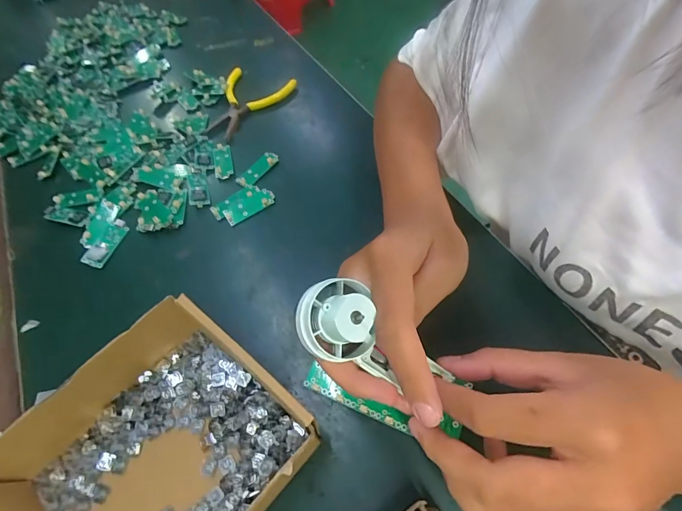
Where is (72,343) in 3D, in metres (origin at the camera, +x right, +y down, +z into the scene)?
(-0.224, 0.073, 0.310)

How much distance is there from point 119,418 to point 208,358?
0.234 ft

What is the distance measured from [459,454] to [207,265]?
0.843 ft

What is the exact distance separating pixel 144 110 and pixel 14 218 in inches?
7.28

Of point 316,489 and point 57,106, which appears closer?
point 316,489

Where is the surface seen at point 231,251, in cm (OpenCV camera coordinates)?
(-10.1, -0.4, 34.4)

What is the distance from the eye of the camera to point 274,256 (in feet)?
1.13

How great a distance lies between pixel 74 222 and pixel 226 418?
0.26 m

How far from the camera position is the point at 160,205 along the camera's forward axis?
36.9 cm

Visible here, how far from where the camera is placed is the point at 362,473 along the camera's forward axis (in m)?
0.25

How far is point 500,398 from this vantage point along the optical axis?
163 millimetres

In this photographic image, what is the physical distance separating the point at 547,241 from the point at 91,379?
1.076 ft

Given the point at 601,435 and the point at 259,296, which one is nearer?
the point at 601,435

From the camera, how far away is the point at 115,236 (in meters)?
0.36

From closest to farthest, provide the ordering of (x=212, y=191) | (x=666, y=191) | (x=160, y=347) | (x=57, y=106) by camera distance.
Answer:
(x=666, y=191) → (x=160, y=347) → (x=212, y=191) → (x=57, y=106)

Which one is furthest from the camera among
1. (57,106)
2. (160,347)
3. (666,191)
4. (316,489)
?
(57,106)

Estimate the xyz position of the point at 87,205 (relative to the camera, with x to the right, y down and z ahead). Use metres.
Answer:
(-0.260, -0.051, 0.382)

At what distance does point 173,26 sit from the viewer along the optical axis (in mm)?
560

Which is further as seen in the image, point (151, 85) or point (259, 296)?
point (151, 85)

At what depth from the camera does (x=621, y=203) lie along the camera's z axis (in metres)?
0.21

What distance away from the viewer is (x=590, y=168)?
0.22m

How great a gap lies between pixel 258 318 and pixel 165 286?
9.0cm

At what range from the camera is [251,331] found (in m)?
0.30
